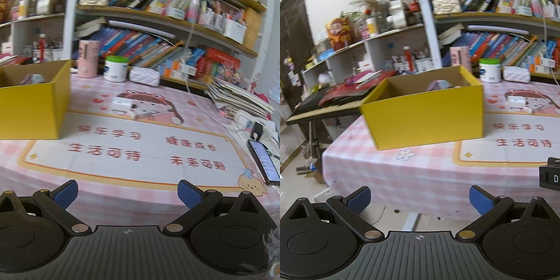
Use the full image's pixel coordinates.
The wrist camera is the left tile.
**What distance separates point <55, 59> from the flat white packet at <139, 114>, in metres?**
0.745 m.

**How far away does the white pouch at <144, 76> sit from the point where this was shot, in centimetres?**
62.6 cm.

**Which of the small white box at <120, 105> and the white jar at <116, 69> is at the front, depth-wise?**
The small white box.

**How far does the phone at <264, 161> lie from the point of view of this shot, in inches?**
13.7 in.

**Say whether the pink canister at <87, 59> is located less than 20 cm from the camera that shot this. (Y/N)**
N.

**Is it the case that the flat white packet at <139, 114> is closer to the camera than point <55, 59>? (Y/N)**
Y.

